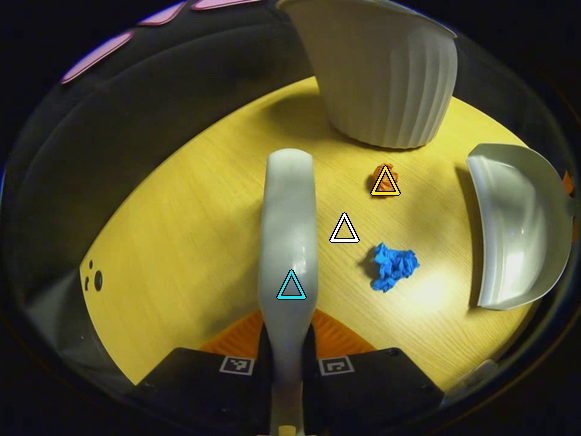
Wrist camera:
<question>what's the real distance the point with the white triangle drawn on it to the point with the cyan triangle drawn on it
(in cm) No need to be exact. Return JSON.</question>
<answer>{"value_cm": 11}</answer>
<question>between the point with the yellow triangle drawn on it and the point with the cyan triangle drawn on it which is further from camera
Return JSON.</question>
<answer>{"value": "point with the yellow triangle drawn on it"}</answer>
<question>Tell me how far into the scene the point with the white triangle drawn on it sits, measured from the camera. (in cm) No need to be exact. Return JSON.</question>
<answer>{"value_cm": 19}</answer>
